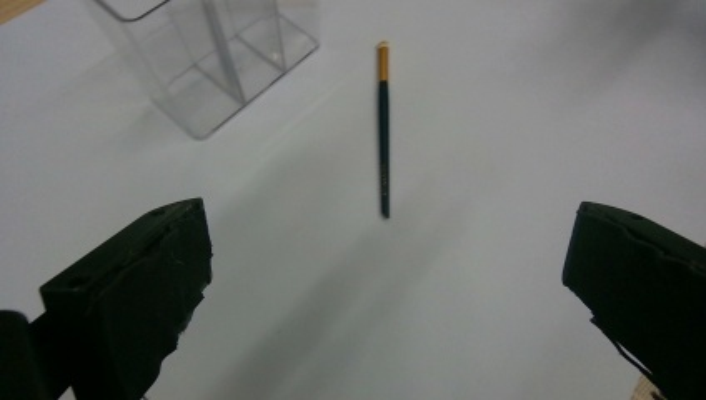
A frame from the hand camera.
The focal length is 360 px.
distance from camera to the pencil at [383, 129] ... 0.266 m
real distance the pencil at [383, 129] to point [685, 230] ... 0.222 m
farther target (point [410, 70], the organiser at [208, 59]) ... Point [410, 70]
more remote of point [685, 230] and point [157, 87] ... Point [685, 230]
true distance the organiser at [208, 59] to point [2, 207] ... 0.163 m
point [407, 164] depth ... 0.257 m
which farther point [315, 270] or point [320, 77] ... Point [320, 77]
